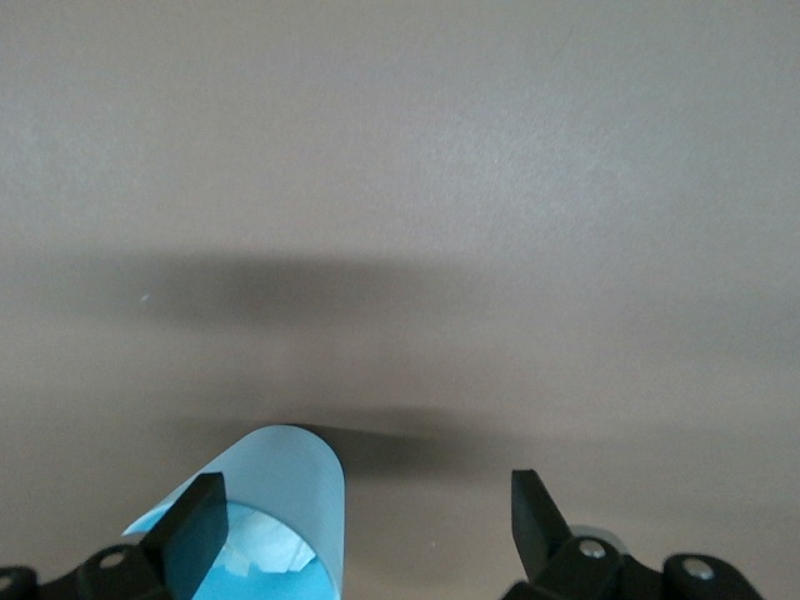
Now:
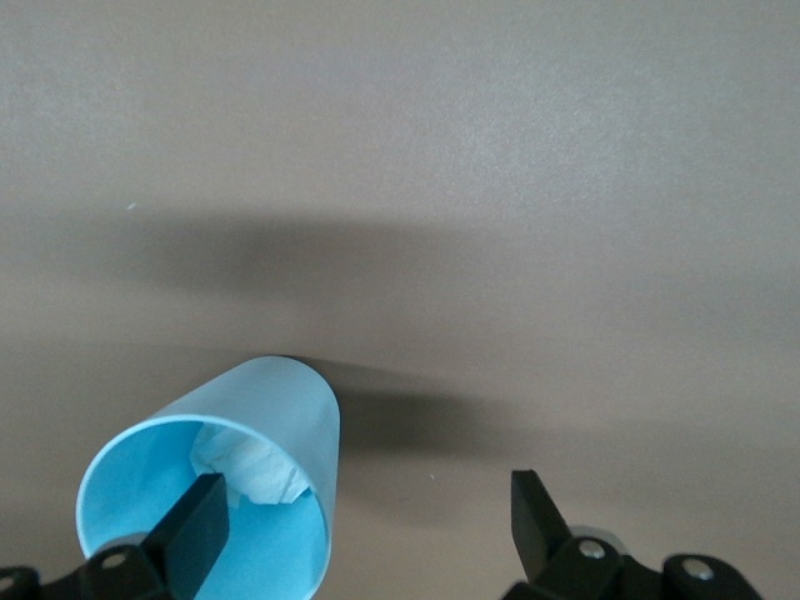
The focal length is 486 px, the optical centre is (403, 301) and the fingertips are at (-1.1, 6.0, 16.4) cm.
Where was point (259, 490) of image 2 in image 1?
[268, 559]
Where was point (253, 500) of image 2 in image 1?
[262, 569]
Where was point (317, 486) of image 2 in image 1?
[324, 553]
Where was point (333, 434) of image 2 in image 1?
[339, 495]
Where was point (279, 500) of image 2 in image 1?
[287, 568]
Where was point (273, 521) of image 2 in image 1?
[282, 588]
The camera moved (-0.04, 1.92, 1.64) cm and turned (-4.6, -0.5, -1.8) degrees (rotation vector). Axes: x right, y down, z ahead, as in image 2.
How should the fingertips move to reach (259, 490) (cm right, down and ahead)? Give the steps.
Same point in image 1: (268, 559)
Lens distortion: small, but the point shifts too little to triangulate reliably
Depth ≈ 20.3 cm
Right of the camera = (x - centre x) * depth / focal length = (259 - 403) * 20.3 / 486 = -6.0 cm
Down from the camera = (y - centre y) * depth / focal length = (490 - 301) * 20.3 / 486 = 7.9 cm
From the fingertips = (right, down, depth) - fingertips = (-6.0, 7.9, 20.3) - (-1.1, 6.0, 16.4) = (-4.9, 1.9, 3.9) cm
If I closed now, would that point be between the fingertips? no
